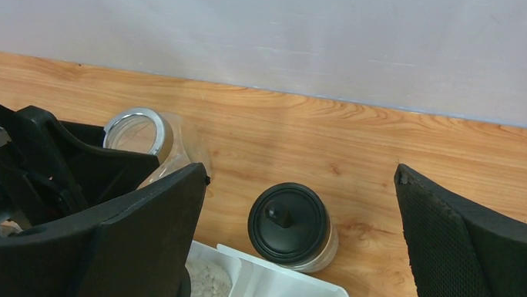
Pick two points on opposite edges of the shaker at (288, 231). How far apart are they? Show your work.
Actual size ≈ 6.1 cm
Endpoints: (255, 249), (327, 212)
Size in pixels = √((327 − 255)² + (249 − 212)²) = 81 px
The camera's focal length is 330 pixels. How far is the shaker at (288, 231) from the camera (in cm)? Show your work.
Depth = focal length × actual size / size in pixels = 330 × 6.1 / 81 = 24.9 cm
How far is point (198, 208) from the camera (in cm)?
14.2
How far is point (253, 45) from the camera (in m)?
0.360
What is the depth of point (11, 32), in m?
0.480
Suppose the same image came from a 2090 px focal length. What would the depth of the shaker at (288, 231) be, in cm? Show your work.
Depth = focal length × actual size / size in pixels = 2090 × 6.1 / 81 = 157.4 cm
